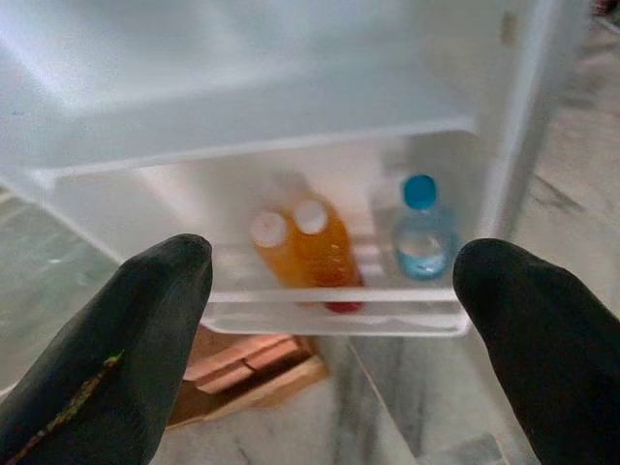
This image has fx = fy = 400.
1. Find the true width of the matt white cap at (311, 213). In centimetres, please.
3.3
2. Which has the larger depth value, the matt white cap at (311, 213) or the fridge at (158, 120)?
matt white cap
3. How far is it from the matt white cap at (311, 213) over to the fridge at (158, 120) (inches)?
6.6
